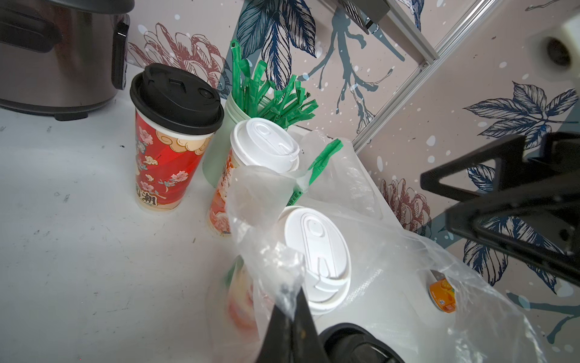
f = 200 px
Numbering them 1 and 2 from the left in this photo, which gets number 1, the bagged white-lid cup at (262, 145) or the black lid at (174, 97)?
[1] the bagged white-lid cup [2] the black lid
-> 2
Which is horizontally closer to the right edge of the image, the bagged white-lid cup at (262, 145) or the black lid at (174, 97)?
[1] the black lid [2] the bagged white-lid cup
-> 2
